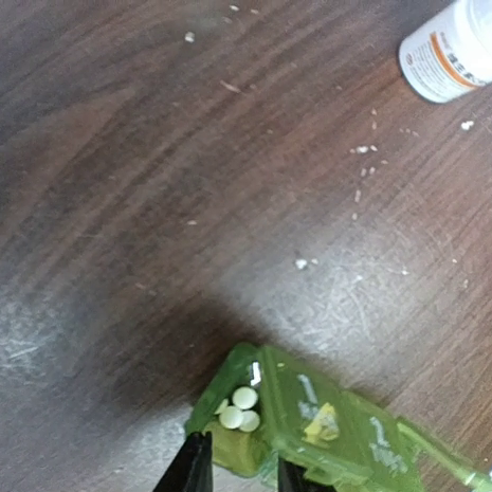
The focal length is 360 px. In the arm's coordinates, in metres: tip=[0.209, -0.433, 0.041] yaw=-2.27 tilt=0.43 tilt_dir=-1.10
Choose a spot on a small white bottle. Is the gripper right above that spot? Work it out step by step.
Small white bottle: pixel (478, 39)
Going straight down, the gripper lands at: (233, 413)
Offset right in the picture ≈ 0.075 m
Offset up in the picture ≈ 0.128 m
Picture right, in the arm's axes = (cos(yaw), sin(yaw)) = (cos(-2.27), sin(-2.27)) = (-0.644, -0.765)
Picture up, in the arm's axes = (-sin(yaw), cos(yaw)) = (0.765, -0.644)
Move = offset right × picture right + offset up × picture up = 0.075 × (-0.644, -0.765) + 0.128 × (0.765, -0.644) = (0.050, -0.140) m
Target = tip + move = (0.209, -0.433) + (0.050, -0.140) = (0.259, -0.573) m
Distance to move = √(0.050² + (-0.140)²) = 0.149 m
Lined up (within 0.02 m)? 0.149 ≥ 0.02, so no
